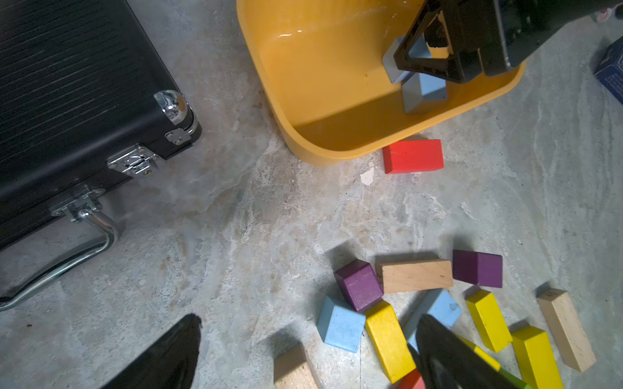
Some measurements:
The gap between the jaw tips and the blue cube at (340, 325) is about 4.1 in.
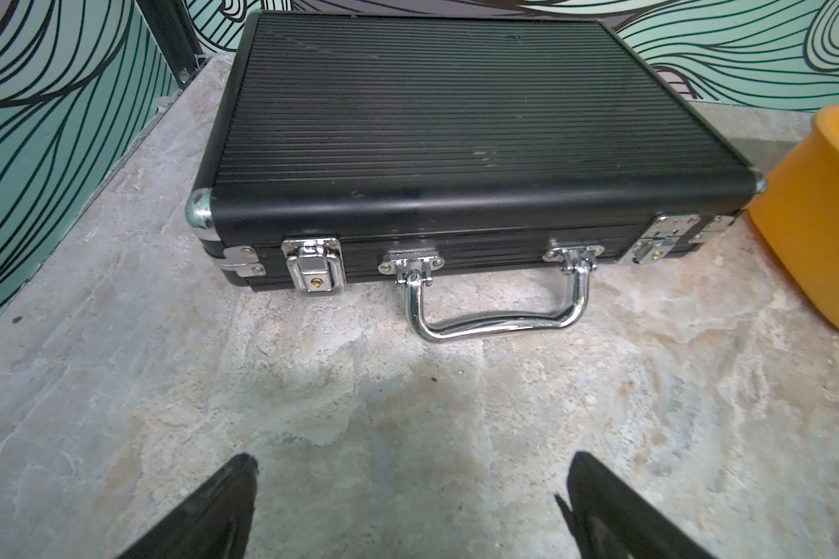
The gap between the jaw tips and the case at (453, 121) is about 6.4 in.
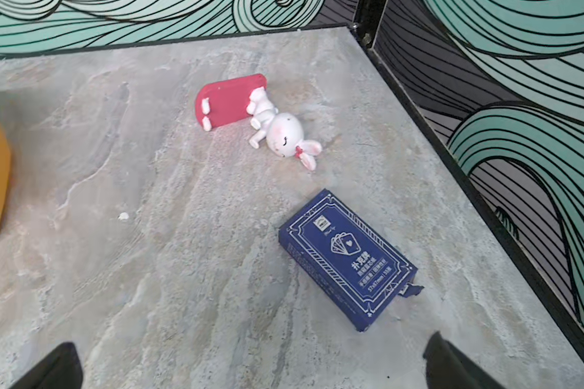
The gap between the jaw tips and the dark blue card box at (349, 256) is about 7.7 in.
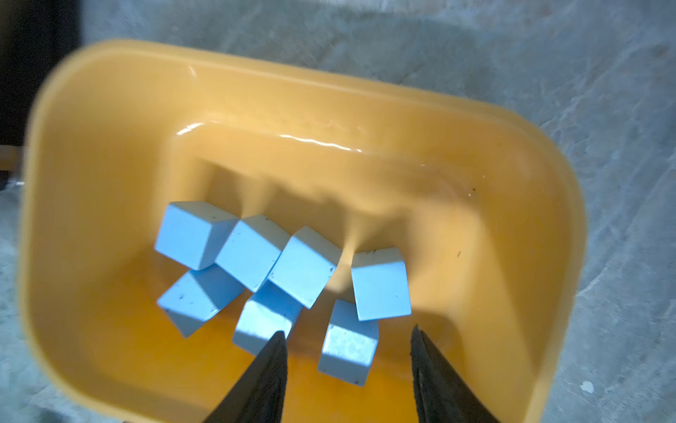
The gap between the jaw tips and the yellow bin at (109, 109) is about 6.8 in.
